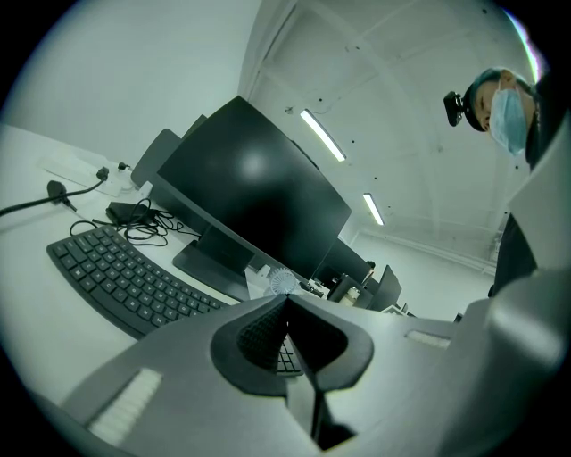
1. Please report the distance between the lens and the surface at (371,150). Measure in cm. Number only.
232.3
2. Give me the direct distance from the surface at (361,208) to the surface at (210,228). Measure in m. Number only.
4.701
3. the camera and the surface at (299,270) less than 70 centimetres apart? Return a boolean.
True
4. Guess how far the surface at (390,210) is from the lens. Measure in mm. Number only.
3315
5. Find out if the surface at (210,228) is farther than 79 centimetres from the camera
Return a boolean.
False
